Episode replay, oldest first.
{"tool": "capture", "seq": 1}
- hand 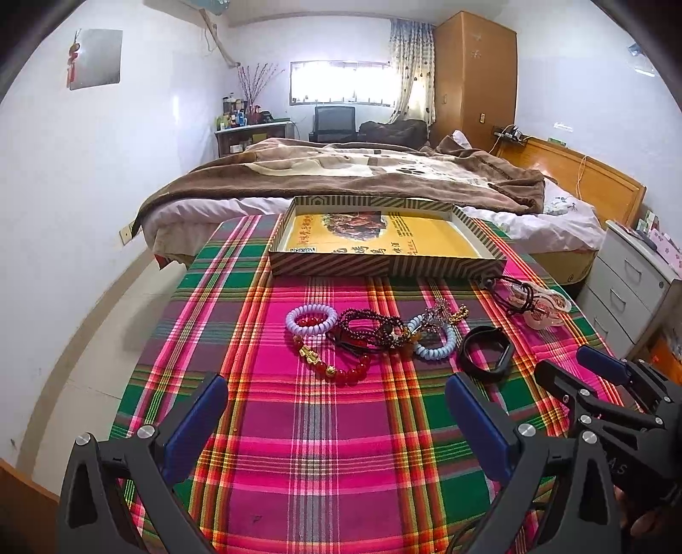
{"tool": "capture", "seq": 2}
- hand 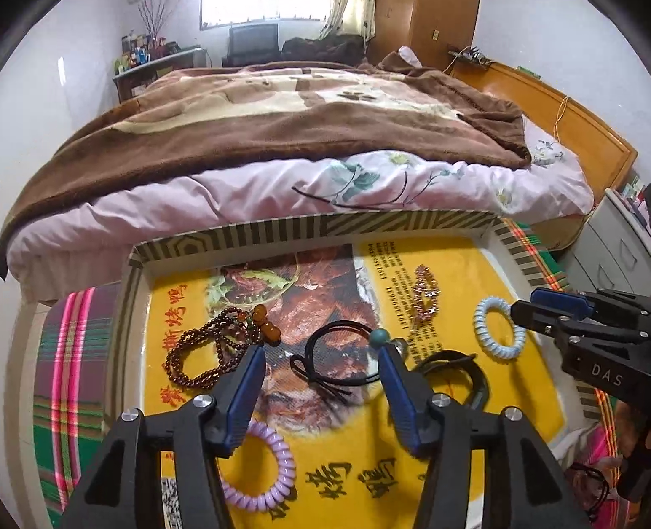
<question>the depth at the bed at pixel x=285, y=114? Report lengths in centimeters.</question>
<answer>roughly 54.6 cm</answer>
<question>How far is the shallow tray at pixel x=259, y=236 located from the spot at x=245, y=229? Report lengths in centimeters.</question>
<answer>roughly 1.2 cm</answer>
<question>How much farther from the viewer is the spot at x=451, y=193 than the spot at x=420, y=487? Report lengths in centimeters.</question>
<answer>roughly 31.9 cm</answer>
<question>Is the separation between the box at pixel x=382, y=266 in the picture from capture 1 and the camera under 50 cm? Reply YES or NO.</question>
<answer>YES</answer>
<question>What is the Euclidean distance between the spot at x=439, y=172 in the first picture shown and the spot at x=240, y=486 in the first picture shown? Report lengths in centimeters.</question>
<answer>roughly 144.4 cm</answer>
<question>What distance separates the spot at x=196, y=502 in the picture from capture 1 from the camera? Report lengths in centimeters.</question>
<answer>roughly 11.9 cm</answer>
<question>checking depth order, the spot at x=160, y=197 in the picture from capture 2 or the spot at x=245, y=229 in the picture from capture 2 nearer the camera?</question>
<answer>the spot at x=245, y=229 in the picture from capture 2</answer>
